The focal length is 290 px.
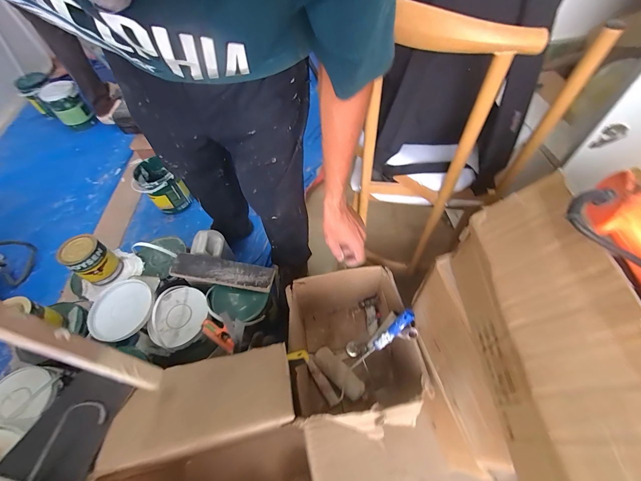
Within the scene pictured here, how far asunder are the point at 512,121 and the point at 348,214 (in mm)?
344

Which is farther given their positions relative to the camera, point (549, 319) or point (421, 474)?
point (421, 474)

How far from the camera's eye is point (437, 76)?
0.526 m

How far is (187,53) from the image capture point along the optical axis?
0.222 metres

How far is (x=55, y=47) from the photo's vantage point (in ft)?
4.879

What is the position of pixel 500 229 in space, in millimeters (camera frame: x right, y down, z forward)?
(240, -14, 383)

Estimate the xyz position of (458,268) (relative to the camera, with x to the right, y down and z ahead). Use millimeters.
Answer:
(242, 50, 503)

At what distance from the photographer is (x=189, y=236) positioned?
1296mm

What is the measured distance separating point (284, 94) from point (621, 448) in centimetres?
58.6

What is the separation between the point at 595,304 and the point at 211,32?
40.2cm

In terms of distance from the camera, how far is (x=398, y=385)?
0.858 m

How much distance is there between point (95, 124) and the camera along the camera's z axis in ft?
5.842

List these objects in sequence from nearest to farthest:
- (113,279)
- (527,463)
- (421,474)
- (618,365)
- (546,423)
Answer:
(618,365) → (546,423) → (527,463) → (421,474) → (113,279)

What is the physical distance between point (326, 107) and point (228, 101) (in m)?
0.196

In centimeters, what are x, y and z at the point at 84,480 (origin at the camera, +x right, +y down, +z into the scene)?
(-30.7, 31.1, 37.3)

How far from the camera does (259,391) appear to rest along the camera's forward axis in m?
0.443

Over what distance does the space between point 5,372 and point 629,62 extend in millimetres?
1933

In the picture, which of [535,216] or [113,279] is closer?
[535,216]

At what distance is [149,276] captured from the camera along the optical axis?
0.876 meters

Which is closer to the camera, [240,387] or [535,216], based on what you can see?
[535,216]

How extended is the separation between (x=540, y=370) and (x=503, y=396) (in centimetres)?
10.1

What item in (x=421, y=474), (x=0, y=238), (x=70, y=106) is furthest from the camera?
(x=70, y=106)

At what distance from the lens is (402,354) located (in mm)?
884
